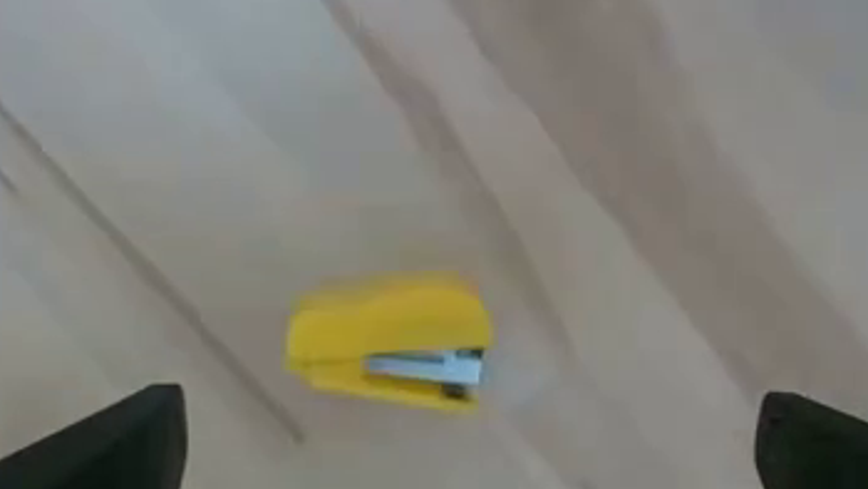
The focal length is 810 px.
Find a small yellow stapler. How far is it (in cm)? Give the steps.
Position in the image: (388, 341)
Endpoints: (288, 318), (487, 348)
Size in the image = √((487 − 288)² + (348 − 318)²) = 201 px
Physical size ≈ 3.9 cm
Depth = focal length × physical size / size in the image = 810 × 3.9 / 201 = 15.7 cm
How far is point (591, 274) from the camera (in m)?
0.17
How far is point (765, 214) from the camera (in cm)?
16.6
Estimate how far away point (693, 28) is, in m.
0.16
